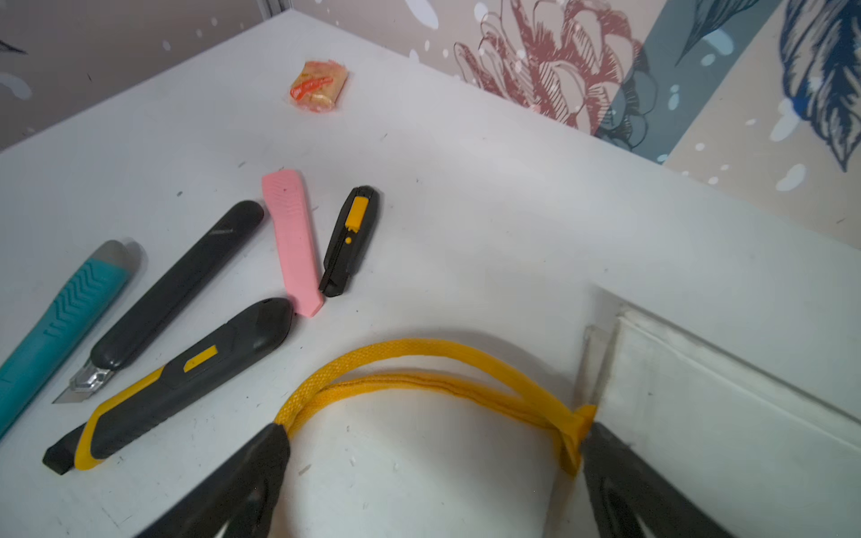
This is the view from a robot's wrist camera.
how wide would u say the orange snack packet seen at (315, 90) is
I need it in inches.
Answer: about 2.0 inches
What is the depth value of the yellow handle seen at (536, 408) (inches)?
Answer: about 8.0 inches
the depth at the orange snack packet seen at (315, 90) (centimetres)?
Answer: about 34.7 centimetres
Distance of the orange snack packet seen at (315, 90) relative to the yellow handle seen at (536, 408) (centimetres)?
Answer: about 37.3 centimetres
